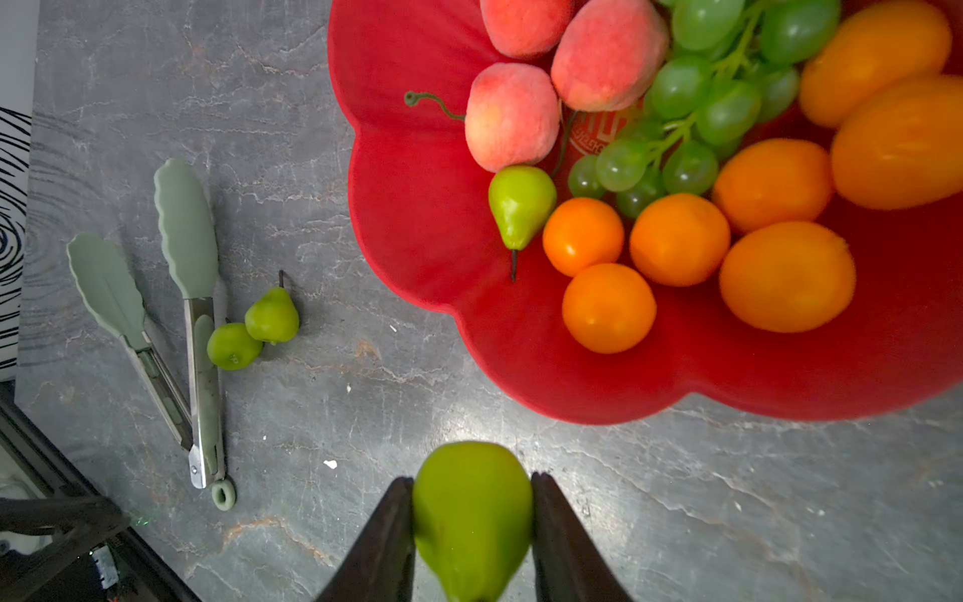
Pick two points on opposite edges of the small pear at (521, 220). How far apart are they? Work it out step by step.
Actual size ~ 2.4 cm
Opposite edges: (498, 227), (552, 211)
Apparent size = sqrt((552 - 498)**2 + (227 - 211)**2) = 56 px
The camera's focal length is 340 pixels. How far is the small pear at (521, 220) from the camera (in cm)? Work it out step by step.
Depth = focal length * actual size / apparent size = 340 * 2.4 / 56 = 14.6 cm
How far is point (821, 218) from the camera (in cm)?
11.8
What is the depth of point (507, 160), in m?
0.150
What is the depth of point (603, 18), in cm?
12.0
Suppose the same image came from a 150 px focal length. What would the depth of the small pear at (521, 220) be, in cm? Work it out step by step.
Depth = focal length * actual size / apparent size = 150 * 2.4 / 56 = 6.4 cm
